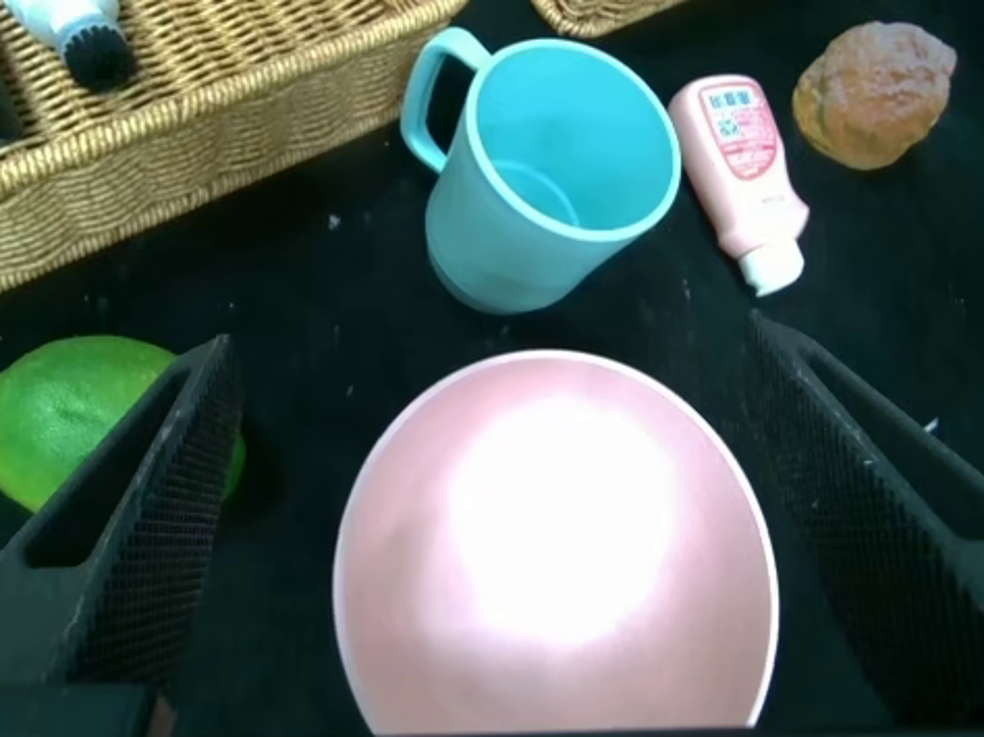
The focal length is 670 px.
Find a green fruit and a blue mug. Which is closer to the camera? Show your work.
Green fruit: pixel (46, 407), depth ≈ 19.9 cm
Blue mug: pixel (559, 169), depth ≈ 29.7 cm
Comparison: 19.9 < 29.7
Closer: green fruit
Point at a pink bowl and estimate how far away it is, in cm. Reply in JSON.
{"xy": [559, 588], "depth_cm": 27.2}
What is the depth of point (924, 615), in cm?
7.6
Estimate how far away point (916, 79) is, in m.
0.350
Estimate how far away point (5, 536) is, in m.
0.238
